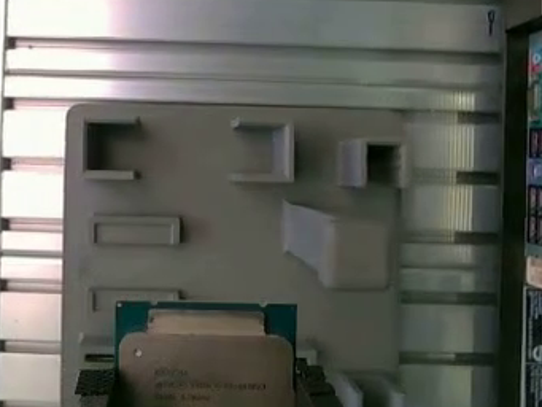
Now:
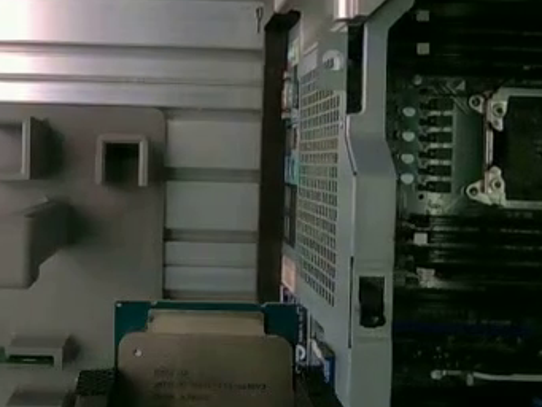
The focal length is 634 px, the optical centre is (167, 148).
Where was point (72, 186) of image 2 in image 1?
[311, 188]
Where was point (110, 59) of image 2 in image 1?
[344, 61]
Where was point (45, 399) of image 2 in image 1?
hidden
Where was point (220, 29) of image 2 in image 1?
[452, 32]
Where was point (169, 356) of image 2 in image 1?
moved
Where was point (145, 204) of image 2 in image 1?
[383, 206]
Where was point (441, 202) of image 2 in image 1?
out of view
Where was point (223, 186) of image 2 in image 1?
[457, 188]
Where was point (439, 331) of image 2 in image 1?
out of view
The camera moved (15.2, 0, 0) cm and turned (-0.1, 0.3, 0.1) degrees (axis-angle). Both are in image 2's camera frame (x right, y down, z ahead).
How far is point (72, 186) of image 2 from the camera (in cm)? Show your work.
Same point in image 1: (311, 188)
Lens distortion: small
Corrected for the turn = (311, 188) rotated by (0.1, -0.3, -0.1) degrees = (308, 187)
Disparity in x = 308 - 72 = 236 px
Pixels from centre = 308 - 167 = 141 px
Depth = (focal length * move right - pixels from centre * move ahead) / disparity = (634 * 15.2 - 141 * 0) / 236 = (9636.8 - 0) / 236 = 9636.8 / 236 = 40.8 cm
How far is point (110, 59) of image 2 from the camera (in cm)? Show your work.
Same point in image 1: (344, 61)
Lens distortion: small
Corrected for the turn = (344, 61) rotated by (0.1, -0.3, -0.1) degrees = (340, 60)
Disparity in x = 340 - 110 = 230 px
Pixels from centre = 340 - 167 = 173 px
Depth = (focal length * move right - pixels from centre * move ahead) / disparity = (634 * 15.2 - 173 * 0) / 230 = (9636.8 - 0) / 230 = 9636.8 / 230 = 41.9 cm
